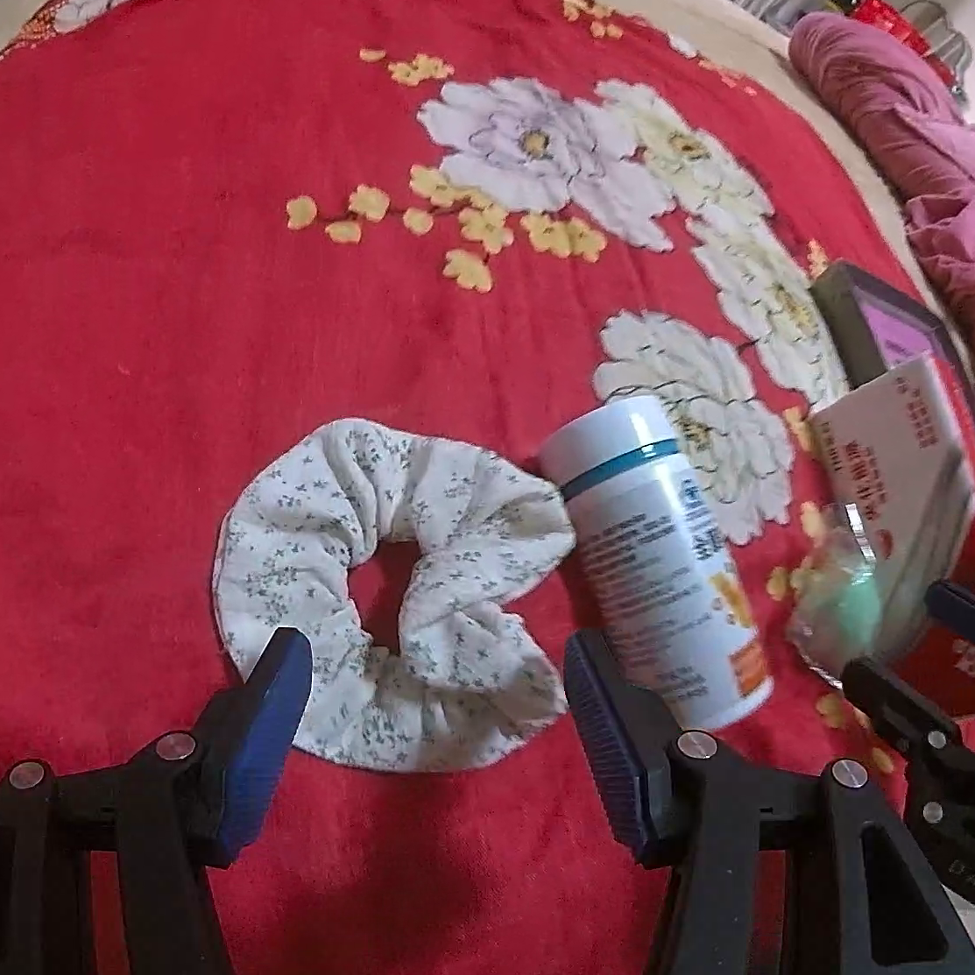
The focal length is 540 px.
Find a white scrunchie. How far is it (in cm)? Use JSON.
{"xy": [469, 692], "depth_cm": 13.3}
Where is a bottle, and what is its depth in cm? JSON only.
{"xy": [663, 577], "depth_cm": 14.9}
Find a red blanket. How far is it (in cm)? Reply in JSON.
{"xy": [187, 236], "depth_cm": 17.8}
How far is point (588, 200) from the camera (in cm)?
25.5
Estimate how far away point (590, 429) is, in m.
0.162
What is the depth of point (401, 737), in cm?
13.7
